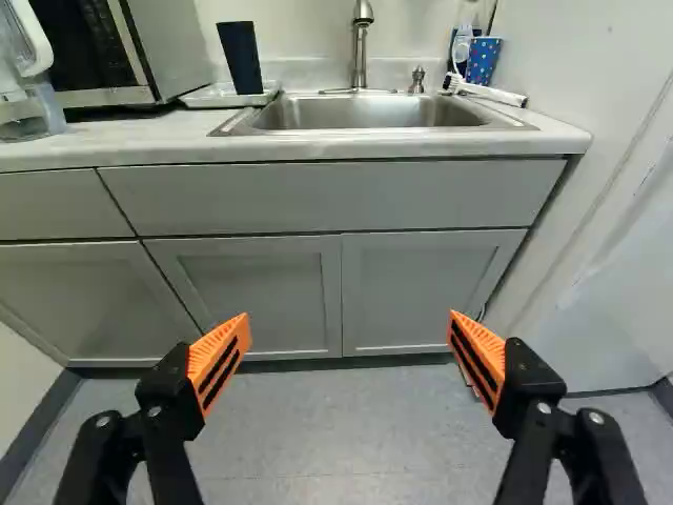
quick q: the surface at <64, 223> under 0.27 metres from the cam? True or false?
false
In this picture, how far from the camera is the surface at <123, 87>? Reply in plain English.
The surface at <123, 87> appears at a camera distance of 0.520 metres.
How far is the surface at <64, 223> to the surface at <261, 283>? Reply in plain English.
The Euclidean distance from the surface at <64, 223> to the surface at <261, 283> measures 0.425 metres.
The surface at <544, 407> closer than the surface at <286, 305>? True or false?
true
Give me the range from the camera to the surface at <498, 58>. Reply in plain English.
Looking through the camera, the surface at <498, 58> is about 0.725 metres away.
